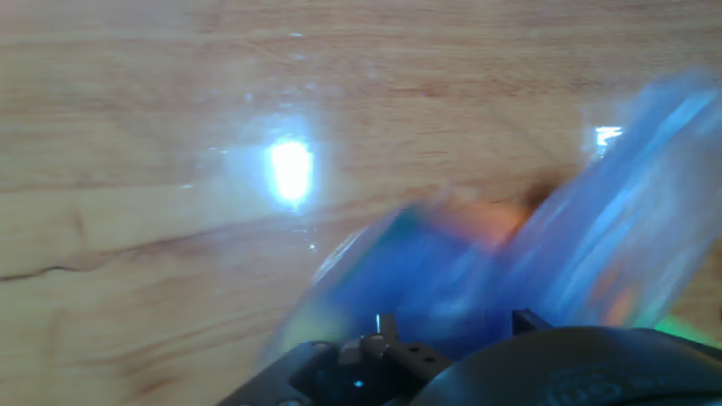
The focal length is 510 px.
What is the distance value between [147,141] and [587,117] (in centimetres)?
32.1

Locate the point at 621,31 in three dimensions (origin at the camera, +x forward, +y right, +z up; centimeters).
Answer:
(39.5, 19.5, 13.4)

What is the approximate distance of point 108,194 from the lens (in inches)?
13.75

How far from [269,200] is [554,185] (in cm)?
21.0

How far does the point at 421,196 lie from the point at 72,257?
24.2cm

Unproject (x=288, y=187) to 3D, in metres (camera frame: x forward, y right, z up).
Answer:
(0.362, -0.057, 0.012)

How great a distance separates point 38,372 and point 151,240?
0.11 metres

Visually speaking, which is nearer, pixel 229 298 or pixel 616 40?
pixel 229 298

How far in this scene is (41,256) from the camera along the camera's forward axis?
0.34 metres

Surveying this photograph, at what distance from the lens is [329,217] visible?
0.36m

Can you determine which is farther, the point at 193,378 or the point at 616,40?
the point at 616,40

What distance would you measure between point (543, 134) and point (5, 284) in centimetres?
38.9

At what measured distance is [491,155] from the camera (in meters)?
0.38

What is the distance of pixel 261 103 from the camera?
0.36 meters

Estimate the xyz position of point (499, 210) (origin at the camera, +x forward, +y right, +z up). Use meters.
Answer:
(0.376, 0.096, -0.004)

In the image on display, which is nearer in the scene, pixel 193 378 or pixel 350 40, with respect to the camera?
pixel 193 378

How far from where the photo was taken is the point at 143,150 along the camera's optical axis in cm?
35.3

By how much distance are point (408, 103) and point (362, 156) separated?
52 mm

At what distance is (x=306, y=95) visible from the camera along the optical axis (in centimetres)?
36.7

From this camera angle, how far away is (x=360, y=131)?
1.212 feet

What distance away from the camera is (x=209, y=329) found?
0.35 m
